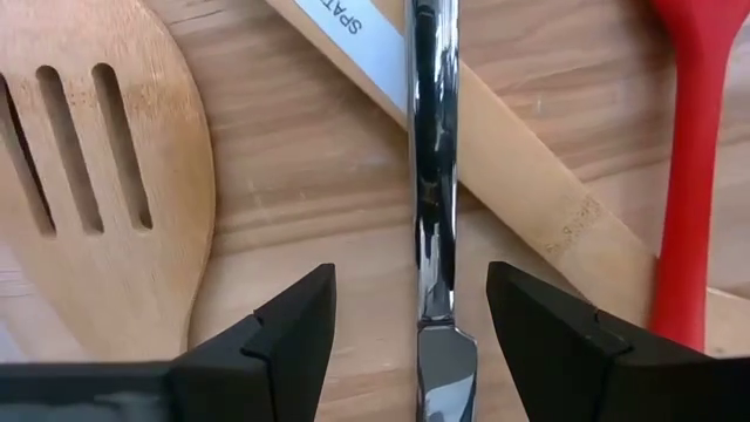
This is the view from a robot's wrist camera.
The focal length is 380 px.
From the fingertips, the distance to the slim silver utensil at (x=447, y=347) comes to 0.02 metres.
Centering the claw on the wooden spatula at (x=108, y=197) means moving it 0.08 metres left and 0.03 metres up.
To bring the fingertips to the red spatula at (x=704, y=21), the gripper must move 0.07 metres right, 0.07 metres up and 0.00 metres forward.
